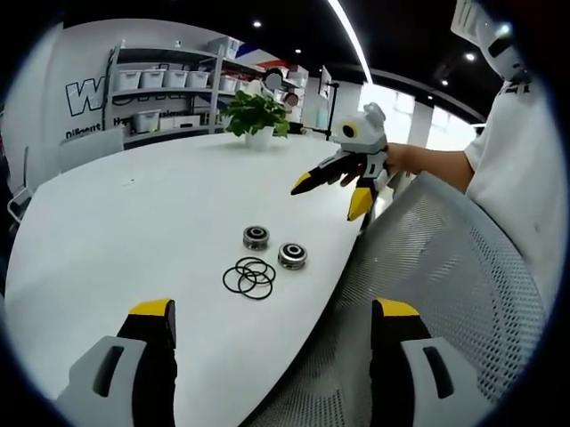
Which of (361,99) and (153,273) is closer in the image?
(153,273)

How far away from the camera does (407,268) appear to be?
183 mm

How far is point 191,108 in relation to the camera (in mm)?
2345

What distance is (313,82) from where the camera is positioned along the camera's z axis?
183.90 inches

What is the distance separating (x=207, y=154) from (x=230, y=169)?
0.25m

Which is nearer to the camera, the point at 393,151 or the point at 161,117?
the point at 393,151

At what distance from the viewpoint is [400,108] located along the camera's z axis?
12.977 feet

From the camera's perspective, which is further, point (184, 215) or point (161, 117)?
point (161, 117)

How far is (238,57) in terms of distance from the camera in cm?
260.7

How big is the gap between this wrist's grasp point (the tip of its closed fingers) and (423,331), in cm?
8.6

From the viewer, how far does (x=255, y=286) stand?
0.22 meters

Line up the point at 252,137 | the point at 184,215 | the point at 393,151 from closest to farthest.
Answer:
the point at 393,151, the point at 184,215, the point at 252,137

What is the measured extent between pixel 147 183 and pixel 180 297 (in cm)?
41.2

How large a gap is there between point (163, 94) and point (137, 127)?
59.3 centimetres

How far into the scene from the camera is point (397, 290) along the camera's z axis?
0.17 metres

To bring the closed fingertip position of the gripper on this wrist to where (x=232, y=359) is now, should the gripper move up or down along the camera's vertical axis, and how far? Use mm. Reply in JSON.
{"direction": "down", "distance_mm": 78}

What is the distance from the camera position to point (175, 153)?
2.430ft

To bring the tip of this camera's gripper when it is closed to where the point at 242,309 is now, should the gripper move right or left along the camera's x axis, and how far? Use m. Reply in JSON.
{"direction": "left", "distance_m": 0.048}

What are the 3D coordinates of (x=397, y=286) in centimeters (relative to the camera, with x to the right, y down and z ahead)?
(13.1, 8.0, 17.4)

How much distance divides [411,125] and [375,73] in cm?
178.8

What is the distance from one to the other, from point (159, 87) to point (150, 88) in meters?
0.11

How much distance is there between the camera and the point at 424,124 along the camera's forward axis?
374.4 centimetres

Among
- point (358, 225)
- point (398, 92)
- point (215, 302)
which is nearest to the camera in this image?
point (215, 302)

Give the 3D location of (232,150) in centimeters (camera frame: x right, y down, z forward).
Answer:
(-24.1, -31.9, 85.0)

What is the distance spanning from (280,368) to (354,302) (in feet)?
0.42

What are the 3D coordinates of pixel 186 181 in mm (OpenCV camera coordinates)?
(-267, -100, 474)

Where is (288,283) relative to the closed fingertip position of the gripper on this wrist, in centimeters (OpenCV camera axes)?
(0.5, 2.9, 12.1)
